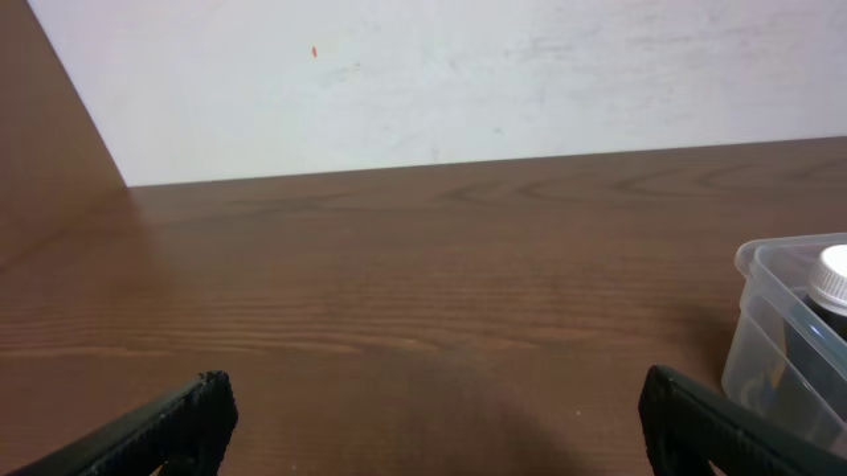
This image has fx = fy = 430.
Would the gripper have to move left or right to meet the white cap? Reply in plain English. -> Right, no doubt.
